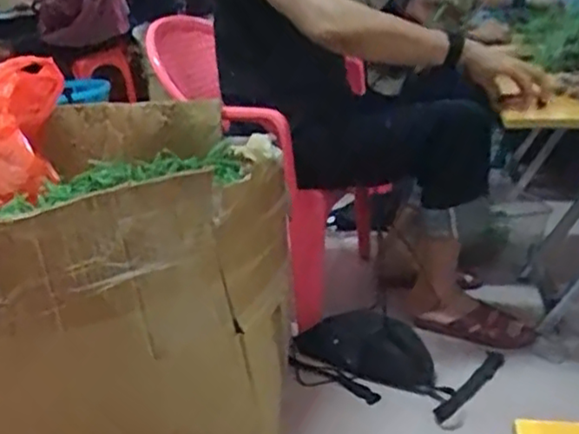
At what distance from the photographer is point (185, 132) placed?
128.8 centimetres

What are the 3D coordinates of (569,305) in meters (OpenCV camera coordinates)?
(0.586, 0.184, 1.405)

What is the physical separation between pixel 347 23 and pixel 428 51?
0.179m

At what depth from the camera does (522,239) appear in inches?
69.95

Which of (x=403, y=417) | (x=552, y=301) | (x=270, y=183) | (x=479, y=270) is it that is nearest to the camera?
(x=270, y=183)

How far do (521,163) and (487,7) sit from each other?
61.1 centimetres

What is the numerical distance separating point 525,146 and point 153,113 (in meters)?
1.421

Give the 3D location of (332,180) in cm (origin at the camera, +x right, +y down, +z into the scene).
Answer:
(8.4, -7.0, 128.3)

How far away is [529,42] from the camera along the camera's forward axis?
1.600 m

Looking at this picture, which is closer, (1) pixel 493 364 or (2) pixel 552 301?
(1) pixel 493 364

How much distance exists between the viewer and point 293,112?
126.9cm

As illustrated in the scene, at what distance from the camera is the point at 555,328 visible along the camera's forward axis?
1.455 metres

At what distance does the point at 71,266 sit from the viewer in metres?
0.777

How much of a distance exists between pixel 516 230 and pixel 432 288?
493mm

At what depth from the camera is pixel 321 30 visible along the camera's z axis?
1008 mm

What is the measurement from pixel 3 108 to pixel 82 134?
0.741 ft

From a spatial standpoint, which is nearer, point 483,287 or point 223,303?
point 223,303

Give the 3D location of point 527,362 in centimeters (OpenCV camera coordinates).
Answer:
(46.2, 28.3, 130.3)

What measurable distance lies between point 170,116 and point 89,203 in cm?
56.5

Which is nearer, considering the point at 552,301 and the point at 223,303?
the point at 223,303

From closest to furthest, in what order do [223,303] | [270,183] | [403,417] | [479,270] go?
[223,303] → [270,183] → [403,417] → [479,270]

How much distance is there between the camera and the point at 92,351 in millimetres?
850

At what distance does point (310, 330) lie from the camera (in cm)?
138.9
